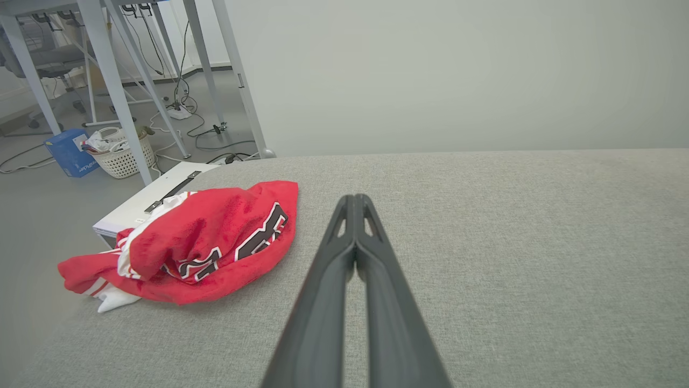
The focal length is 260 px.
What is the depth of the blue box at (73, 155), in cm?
116.7
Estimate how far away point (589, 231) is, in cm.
27.3
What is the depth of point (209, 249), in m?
0.223
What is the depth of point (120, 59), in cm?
223.3
